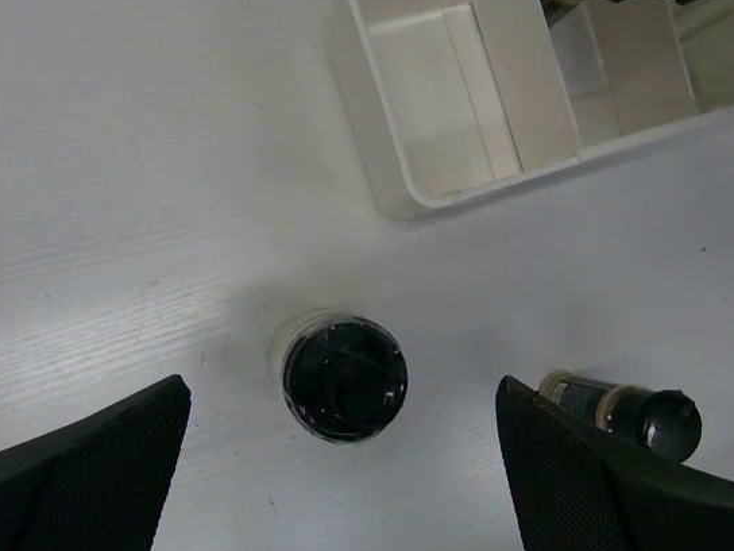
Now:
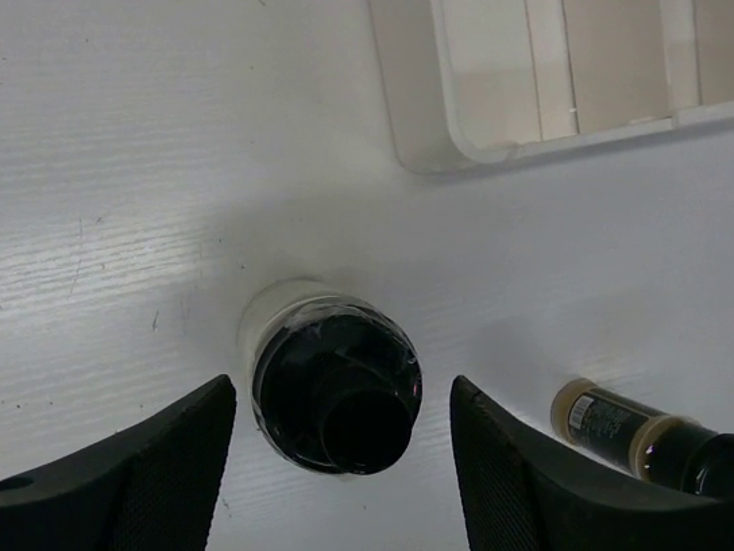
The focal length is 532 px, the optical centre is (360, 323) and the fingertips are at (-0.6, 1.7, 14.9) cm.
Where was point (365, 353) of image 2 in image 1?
[361, 348]
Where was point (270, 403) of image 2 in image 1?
[296, 390]
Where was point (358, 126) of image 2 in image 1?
[344, 191]
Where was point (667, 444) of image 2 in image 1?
[620, 408]
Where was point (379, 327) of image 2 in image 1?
[370, 329]
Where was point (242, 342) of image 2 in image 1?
[271, 367]
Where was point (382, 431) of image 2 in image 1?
[377, 396]
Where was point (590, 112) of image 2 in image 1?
[528, 156]
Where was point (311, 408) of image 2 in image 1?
[325, 388]
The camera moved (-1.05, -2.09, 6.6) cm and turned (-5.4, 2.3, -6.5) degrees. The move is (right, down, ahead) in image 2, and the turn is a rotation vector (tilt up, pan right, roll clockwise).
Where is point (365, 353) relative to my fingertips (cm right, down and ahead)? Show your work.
In image 1: (361, 348)
Lens distortion: small
With the camera's turn undone = (361, 348) rotated by (5.4, -2.3, 6.5) degrees = (340, 297)
Shift in y = 297 - 353 = -56 px
Pixels from centre = 297 - 323 = -26 px
Depth = (focal length · move down - pixels from centre · move ahead) / shift = (532 · (-2.09) - (-26) · 6.6) / (-56) = (-1111.88 - (-171.6)) / (-56) = -940.28 / (-56) = 16.8 cm
Right of the camera = (x - centre x) · depth / focal length = (365 - 360) · 16.8 / 532 = 0.2 cm
Down from the camera = (y - centre y) · depth / focal length = (353 - 323) · 16.8 / 532 = 0.9 cm
From the fingertips = (right, down, depth) - fingertips = (0.2, 0.9, 16.8) - (-0.6, 1.7, 14.9) = (0.8, -0.8, 1.9) cm
If I closed now, would that point be between the fingertips? no
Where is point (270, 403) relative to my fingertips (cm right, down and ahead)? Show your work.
In image 1: (296, 390)
Lens distortion: small
With the camera's turn undone = (296, 390) rotated by (5.4, -2.3, 6.5) degrees = (270, 331)
Shift in y = 331 - 403 = -72 px
Pixels from centre = 331 - 323 = 8 px
Depth = (focal length · move down - pixels from centre · move ahead) / shift = (532 · (-2.09) - 8 · 6.6) / (-72) = (-1111.88 - 52.8) / (-72) = -1164.68 / (-72) = 16.2 cm
Right of the camera = (x - centre x) · depth / focal length = (270 - 360) · 16.2 / 532 = -2.7 cm
Down from the camera = (y - centre y) · depth / focal length = (403 - 323) · 16.2 / 532 = 2.4 cm
From the fingertips = (right, down, depth) - fingertips = (-2.7, 2.4, 16.2) - (-0.6, 1.7, 14.9) = (-2.1, 0.7, 1.3) cm
If I closed now, would that point be between the fingertips? maybe
